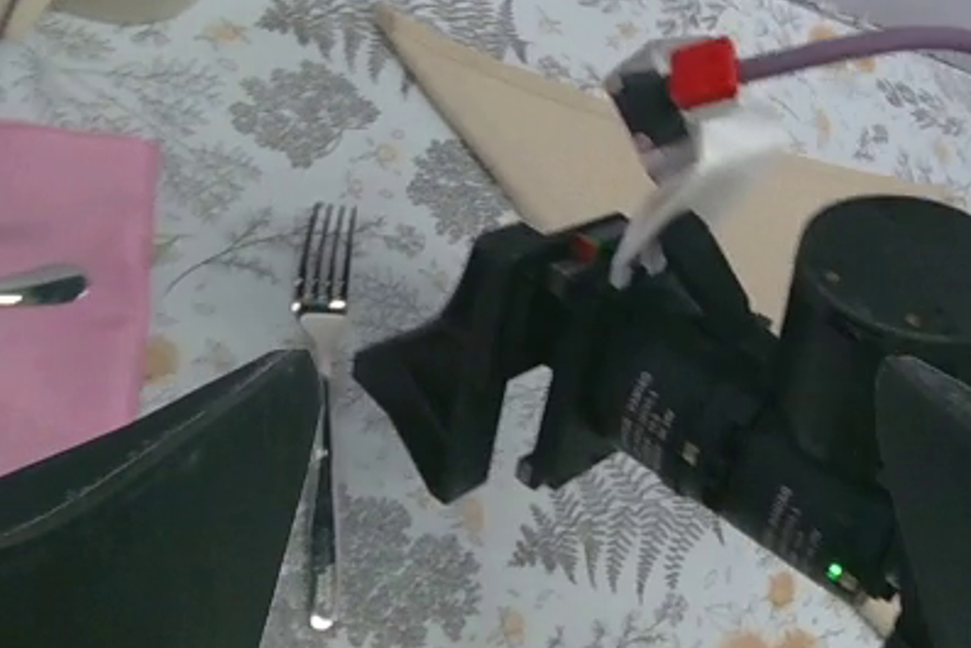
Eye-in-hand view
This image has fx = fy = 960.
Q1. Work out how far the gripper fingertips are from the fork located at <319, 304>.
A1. About 34.0 centimeters from the fork located at <319, 304>.

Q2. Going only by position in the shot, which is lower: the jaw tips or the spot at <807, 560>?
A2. The spot at <807, 560> is lower in the shot.

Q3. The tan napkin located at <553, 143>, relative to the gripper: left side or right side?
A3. Looks like left.

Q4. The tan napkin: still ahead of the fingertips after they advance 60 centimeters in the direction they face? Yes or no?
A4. no

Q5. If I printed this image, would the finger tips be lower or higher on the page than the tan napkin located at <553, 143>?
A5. The finger tips are lower in the image.

